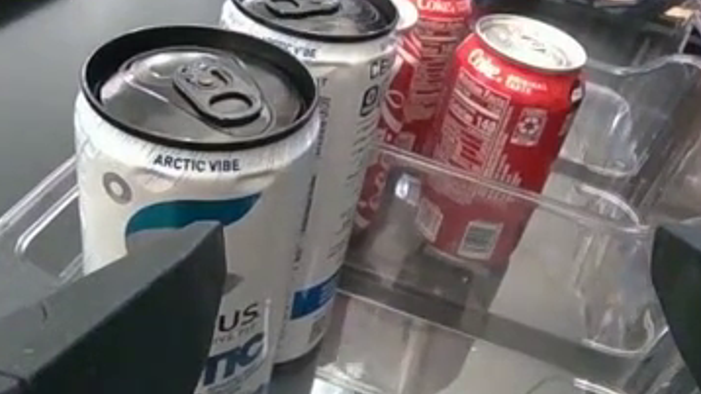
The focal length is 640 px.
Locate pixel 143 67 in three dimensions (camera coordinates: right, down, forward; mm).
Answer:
(-49, -31, 152)

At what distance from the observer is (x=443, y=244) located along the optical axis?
12.01 inches

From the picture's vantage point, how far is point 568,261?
0.946 feet

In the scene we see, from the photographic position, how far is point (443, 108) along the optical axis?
12.48 inches

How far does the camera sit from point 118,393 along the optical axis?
0.255 feet

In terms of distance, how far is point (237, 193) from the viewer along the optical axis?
0.14m

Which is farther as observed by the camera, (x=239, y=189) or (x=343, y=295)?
(x=343, y=295)

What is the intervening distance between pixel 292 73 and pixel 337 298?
17.4 cm

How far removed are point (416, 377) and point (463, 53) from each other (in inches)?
5.90

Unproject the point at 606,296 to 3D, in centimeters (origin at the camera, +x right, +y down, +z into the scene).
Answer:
(12.2, 4.7, 29.9)

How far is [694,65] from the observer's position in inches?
14.53

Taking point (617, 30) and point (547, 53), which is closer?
point (547, 53)

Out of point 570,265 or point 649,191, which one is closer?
point 570,265

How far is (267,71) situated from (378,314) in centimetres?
17.9

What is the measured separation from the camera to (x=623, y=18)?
0.69 metres

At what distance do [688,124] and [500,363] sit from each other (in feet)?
0.66

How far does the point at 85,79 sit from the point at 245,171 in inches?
1.63

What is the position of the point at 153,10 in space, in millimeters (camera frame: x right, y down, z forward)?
(-158, -150, 510)

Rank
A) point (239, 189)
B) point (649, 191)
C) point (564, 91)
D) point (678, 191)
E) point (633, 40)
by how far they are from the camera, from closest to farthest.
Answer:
point (239, 189), point (564, 91), point (678, 191), point (649, 191), point (633, 40)

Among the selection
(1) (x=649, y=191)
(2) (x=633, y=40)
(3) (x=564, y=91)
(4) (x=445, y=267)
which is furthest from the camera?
(2) (x=633, y=40)

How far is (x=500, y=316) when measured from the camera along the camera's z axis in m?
0.32

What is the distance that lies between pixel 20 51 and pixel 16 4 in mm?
70

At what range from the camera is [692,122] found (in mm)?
373
